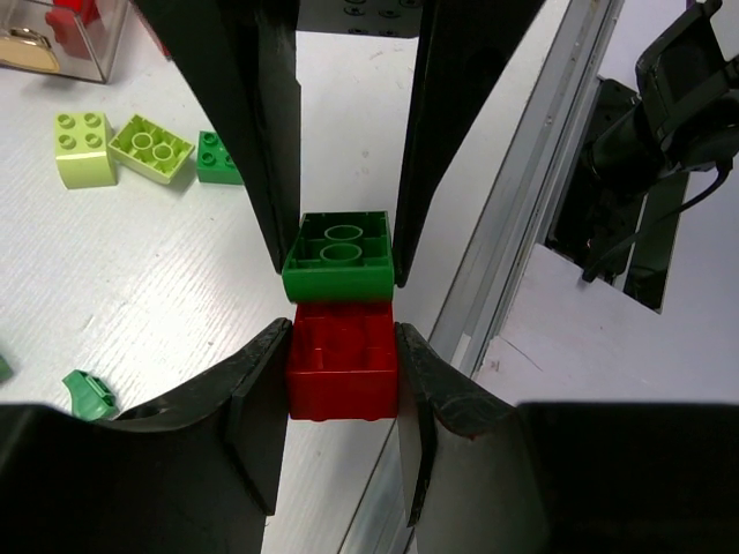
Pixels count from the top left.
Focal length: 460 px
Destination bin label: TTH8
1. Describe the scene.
Black gripper fingers in the foreground hold a red toy brick, while a second pair of black fingers above holds a green one against it. Several light green and green pieces lie on a white surface to the left, with part of a clear container in the top left corner. A metal rail runs along the edge of the surface, and black equipment with a cable is on the right.
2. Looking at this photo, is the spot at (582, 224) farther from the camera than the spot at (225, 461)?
Yes.
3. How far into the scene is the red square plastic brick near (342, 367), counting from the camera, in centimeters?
12.8 centimetres.
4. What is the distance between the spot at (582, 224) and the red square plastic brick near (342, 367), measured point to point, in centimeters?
33.4 centimetres.
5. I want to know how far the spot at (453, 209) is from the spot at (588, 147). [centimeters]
15.1 centimetres.
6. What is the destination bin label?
The destination bin label is TTH8.
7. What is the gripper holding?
A red toy brick.
